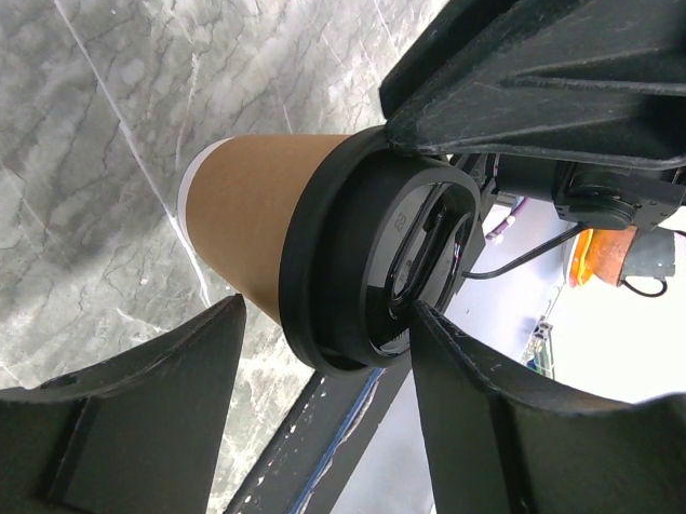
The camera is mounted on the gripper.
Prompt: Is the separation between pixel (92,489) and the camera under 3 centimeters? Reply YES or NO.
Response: NO.

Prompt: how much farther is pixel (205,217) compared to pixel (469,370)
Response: ~7.1 centimeters.

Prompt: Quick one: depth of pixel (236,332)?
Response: ~14.2 centimeters.

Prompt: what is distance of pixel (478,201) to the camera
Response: ~15.7 centimeters.

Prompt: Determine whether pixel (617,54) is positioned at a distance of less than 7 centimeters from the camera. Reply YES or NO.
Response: NO.

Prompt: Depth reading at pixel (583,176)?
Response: ~31.8 centimeters.

